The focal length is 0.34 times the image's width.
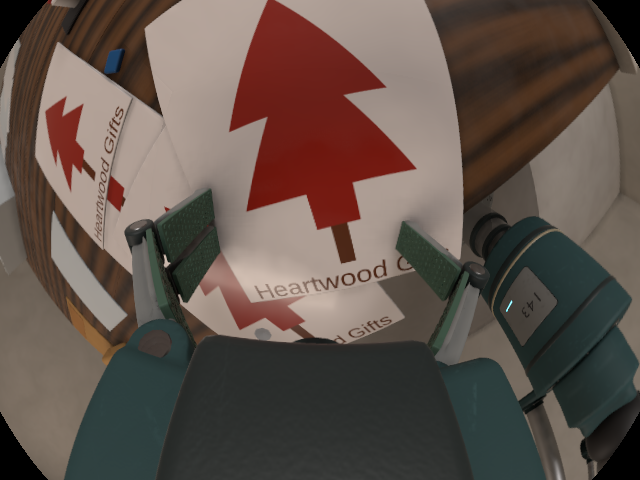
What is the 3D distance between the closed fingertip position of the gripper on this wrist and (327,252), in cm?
2.6

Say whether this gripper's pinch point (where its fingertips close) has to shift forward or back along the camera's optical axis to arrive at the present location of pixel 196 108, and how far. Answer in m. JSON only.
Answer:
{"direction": "back", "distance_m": 0.052}

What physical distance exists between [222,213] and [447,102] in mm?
197

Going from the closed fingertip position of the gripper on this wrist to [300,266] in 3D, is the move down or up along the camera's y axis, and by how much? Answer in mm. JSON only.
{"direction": "down", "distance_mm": 34}

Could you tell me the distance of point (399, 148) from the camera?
0.141 m

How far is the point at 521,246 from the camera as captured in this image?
0.333 metres

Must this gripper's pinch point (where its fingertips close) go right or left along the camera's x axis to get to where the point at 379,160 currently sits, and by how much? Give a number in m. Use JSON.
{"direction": "right", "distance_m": 0.050}

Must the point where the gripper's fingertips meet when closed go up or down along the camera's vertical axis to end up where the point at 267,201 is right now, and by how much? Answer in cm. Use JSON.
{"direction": "up", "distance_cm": 1.9}

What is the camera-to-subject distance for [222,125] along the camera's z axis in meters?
0.132

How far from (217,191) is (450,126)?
0.614 feet

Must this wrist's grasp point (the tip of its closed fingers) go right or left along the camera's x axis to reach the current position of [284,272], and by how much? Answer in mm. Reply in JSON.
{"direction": "left", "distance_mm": 25}

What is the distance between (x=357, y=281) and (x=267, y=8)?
0.778 ft

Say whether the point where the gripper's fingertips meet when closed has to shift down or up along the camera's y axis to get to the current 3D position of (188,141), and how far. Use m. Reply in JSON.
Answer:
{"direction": "up", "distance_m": 0.066}

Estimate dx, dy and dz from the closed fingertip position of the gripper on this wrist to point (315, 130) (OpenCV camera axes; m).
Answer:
(0.004, -0.063, -0.039)

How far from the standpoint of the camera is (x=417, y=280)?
1.141m

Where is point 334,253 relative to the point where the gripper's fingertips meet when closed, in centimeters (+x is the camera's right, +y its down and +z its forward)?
(1.9, 2.2, 0.7)

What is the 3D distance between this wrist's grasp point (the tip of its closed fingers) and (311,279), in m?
0.051

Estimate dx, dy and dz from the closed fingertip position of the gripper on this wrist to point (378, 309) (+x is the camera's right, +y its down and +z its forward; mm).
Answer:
(69, 84, 43)

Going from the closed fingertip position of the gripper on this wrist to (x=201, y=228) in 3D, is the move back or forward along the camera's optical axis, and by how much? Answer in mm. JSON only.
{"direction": "back", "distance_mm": 28}

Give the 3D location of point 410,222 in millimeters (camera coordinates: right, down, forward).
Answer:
(71, -14, 162)
